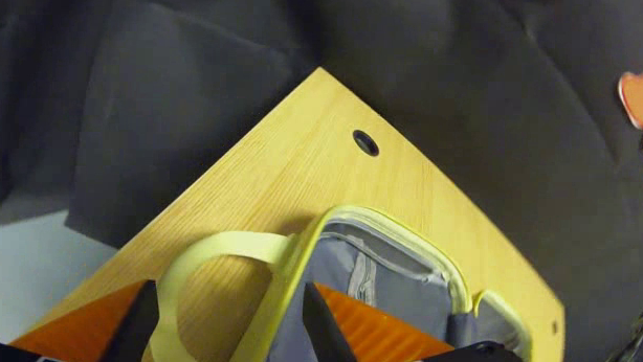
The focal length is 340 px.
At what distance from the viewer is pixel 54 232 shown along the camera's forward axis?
3.074 feet

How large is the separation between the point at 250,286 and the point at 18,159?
902 millimetres

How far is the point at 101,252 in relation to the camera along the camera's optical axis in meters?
1.045

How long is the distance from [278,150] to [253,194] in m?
0.105

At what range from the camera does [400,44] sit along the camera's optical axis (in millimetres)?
624

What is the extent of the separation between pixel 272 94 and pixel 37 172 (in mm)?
776

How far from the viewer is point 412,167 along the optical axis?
2.301 feet

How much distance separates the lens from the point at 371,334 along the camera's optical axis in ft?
0.364

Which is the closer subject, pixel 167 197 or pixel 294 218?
pixel 294 218

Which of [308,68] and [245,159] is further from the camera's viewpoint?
[308,68]

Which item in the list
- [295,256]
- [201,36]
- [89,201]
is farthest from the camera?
[89,201]

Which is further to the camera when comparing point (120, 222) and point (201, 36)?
point (120, 222)

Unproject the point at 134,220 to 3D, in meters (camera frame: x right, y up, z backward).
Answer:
(-0.632, -0.170, -1.019)

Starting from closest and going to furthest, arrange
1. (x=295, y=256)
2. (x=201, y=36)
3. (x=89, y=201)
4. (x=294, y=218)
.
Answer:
(x=295, y=256) → (x=294, y=218) → (x=201, y=36) → (x=89, y=201)

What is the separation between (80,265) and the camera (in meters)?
0.955

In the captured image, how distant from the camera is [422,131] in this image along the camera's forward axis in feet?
2.452

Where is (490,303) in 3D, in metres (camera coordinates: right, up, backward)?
(0.261, -0.207, -0.422)

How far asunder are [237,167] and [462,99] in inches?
20.65

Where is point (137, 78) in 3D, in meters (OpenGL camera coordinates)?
(-0.426, 0.272, -0.666)

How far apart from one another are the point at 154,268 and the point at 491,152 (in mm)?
728

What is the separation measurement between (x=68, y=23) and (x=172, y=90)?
31.2 centimetres

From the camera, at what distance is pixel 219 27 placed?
62.7 cm

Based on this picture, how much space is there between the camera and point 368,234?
0.355 metres
